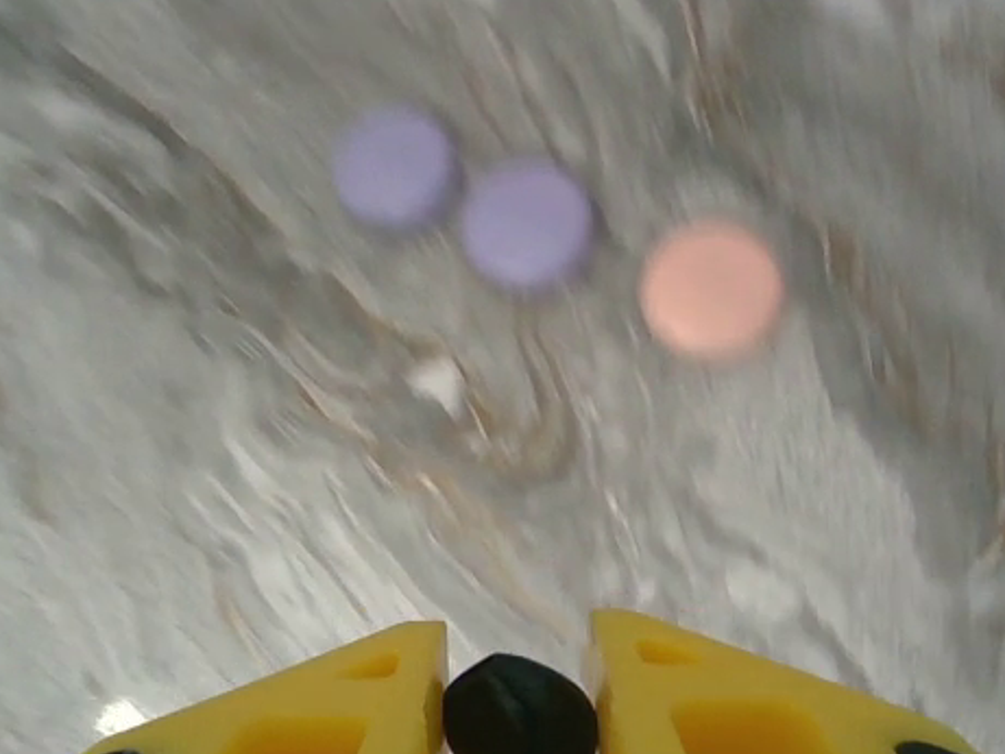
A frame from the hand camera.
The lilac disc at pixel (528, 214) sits 31.0 centimetres from the camera.
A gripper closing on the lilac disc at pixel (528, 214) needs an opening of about 4.8 centimetres.
